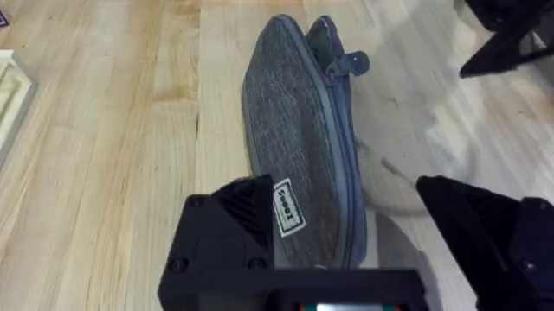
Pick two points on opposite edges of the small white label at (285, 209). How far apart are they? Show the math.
Physical span ≈ 3.7 cm
Opposite edges: (276, 184), (294, 232)
Span in the image = √((294 - 276)² + (232 - 184)²) = 51 px
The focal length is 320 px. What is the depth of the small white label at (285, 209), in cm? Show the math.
Distance = focal length × physical span / span in the image = 320 × 3.7 / 51 = 23.2 cm
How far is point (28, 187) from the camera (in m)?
0.262
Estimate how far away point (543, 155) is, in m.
0.314
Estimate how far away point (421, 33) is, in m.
0.412
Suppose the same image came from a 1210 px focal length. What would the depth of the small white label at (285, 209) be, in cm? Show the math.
Distance = focal length × physical span / span in the image = 1210 × 3.7 / 51 = 87.8 cm
